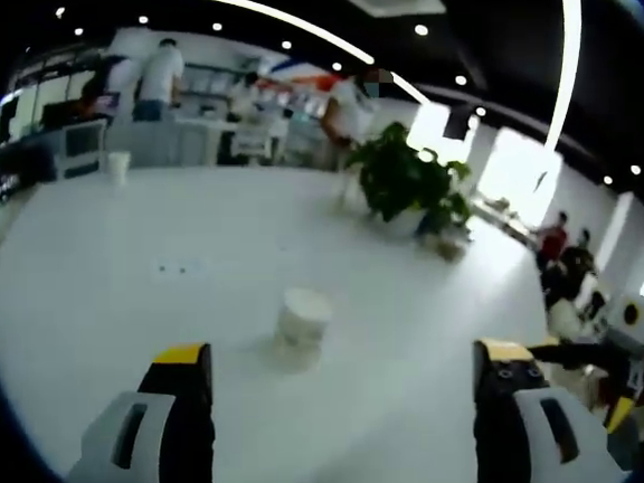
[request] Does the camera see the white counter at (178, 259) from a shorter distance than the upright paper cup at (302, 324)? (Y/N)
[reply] N
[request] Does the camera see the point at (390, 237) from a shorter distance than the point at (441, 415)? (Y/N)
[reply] N
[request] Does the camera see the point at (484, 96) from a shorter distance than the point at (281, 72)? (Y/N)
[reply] Y
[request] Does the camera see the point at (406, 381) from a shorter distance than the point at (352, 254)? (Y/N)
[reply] Y
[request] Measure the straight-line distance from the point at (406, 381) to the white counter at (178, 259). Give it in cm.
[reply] 38.1cm
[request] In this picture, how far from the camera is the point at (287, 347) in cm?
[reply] 23.1cm
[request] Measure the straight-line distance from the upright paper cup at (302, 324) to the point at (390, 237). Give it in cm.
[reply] 50.7cm
